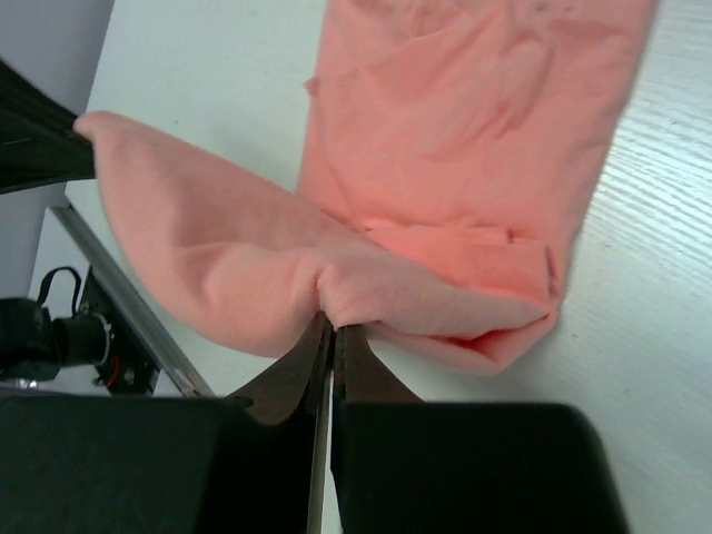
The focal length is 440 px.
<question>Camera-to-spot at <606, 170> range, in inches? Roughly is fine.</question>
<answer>9 in</answer>
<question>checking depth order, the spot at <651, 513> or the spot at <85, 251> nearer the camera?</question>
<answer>the spot at <651, 513></answer>
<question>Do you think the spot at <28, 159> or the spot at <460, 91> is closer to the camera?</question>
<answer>the spot at <28, 159></answer>
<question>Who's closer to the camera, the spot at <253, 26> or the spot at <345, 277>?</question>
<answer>the spot at <345, 277></answer>
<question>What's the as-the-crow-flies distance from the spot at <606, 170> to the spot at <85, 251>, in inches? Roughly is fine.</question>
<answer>26 in</answer>
